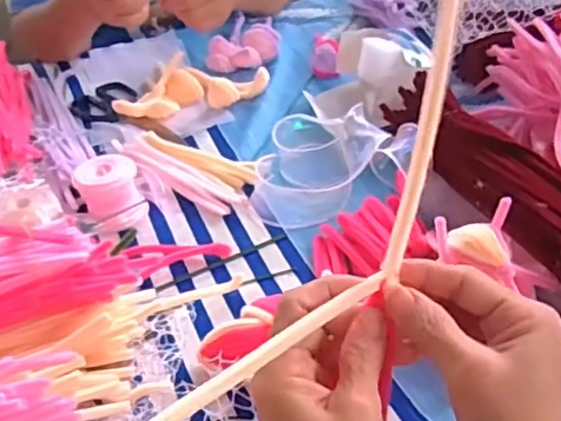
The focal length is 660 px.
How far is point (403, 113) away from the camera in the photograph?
64.6 centimetres

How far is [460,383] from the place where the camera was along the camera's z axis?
277 mm

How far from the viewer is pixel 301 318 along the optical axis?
11.70 inches

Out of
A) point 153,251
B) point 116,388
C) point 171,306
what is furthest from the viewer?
point 153,251

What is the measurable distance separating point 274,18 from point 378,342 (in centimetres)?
71.8

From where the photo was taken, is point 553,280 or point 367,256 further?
point 367,256

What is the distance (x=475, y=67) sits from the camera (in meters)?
0.722

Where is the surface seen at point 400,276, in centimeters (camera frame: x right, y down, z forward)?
(5.8, 3.2, 31.5)

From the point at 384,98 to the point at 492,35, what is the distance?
5.37 inches

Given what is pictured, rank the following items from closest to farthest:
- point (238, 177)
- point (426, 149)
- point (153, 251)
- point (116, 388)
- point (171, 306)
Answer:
point (426, 149) → point (116, 388) → point (171, 306) → point (153, 251) → point (238, 177)

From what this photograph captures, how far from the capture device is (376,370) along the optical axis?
295mm

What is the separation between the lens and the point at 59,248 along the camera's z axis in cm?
44.6

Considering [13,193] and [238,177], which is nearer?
[13,193]

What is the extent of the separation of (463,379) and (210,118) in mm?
547

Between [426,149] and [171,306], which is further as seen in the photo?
[171,306]

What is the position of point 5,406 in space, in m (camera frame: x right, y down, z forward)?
(-0.147, 0.105, 0.363)

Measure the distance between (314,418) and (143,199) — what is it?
404 millimetres

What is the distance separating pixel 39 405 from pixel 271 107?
46.3cm

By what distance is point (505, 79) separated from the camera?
665 mm

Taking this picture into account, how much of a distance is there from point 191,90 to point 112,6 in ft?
0.405

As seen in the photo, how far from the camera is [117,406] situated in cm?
41.5

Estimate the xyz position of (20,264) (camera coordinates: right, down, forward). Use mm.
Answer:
(-168, 36, 445)

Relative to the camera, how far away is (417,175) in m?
0.293
